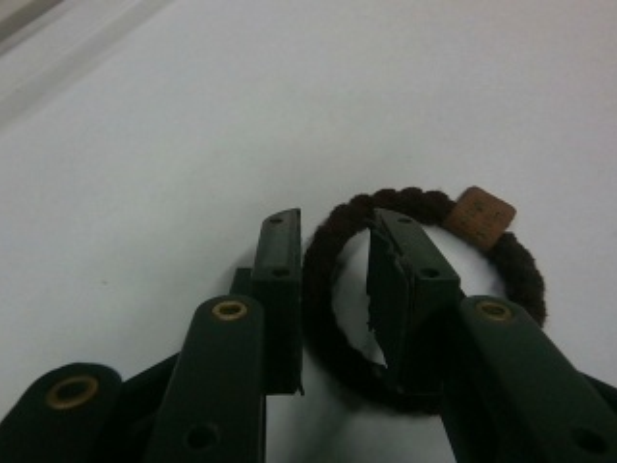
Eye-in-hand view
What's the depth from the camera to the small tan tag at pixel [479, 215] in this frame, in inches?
4.5 in
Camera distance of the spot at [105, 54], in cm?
15.2 cm
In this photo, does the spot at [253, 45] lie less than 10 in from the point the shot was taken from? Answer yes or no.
yes
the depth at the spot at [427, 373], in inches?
2.9 in
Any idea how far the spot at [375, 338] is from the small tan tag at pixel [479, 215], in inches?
1.8 in
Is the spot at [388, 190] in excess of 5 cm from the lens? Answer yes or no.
yes
